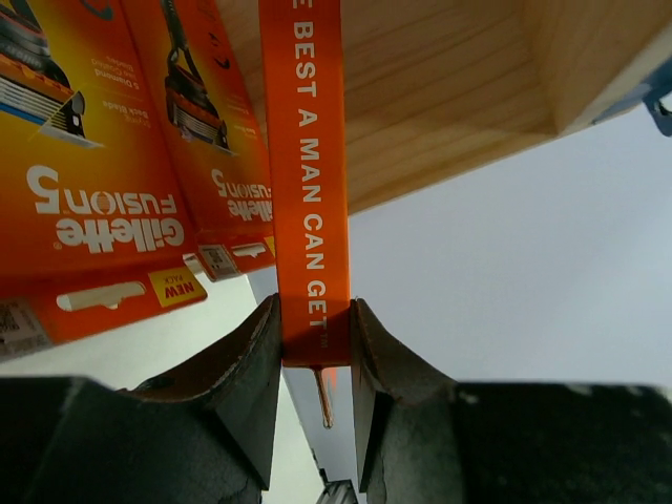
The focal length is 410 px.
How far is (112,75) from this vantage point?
17.9 cm

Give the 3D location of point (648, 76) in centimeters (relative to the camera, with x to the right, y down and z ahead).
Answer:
(10.9, -6.3, 14.2)

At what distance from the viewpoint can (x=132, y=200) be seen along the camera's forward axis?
0.556 feet

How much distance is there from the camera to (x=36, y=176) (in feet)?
0.439

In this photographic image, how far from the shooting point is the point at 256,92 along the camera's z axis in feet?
0.953

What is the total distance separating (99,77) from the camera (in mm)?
172

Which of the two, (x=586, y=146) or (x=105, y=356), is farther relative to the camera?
(x=586, y=146)

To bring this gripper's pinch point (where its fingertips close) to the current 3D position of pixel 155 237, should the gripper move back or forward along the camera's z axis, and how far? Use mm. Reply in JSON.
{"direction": "forward", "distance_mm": 25}

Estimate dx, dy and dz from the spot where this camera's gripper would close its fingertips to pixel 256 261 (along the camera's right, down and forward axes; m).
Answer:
(-0.040, -0.014, 0.094)

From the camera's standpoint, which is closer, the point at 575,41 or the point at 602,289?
the point at 575,41

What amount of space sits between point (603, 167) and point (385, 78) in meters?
0.399

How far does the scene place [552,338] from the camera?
569mm

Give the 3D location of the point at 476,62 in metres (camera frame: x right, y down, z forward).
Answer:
(0.084, -0.114, 0.241)

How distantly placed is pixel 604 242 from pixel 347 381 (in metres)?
0.429

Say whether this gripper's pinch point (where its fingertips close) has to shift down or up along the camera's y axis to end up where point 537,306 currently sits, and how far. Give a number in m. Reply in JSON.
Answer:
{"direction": "down", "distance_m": 0.051}

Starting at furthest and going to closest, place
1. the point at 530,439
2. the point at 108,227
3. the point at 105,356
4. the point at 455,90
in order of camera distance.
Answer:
the point at 105,356 → the point at 455,90 → the point at 108,227 → the point at 530,439

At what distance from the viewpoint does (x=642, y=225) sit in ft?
1.682

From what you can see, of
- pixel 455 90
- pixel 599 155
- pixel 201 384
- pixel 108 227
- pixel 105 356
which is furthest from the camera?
pixel 599 155

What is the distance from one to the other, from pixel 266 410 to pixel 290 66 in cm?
9.6

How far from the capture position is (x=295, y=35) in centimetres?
12.1

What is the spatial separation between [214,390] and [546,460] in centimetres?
5.3

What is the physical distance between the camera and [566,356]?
568 mm

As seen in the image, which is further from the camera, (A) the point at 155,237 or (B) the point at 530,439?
(A) the point at 155,237

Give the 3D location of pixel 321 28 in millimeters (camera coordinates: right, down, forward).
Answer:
(-4, -67, 121)

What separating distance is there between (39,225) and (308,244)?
0.086m

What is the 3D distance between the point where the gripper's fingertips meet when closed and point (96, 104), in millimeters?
123

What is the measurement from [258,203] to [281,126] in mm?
137
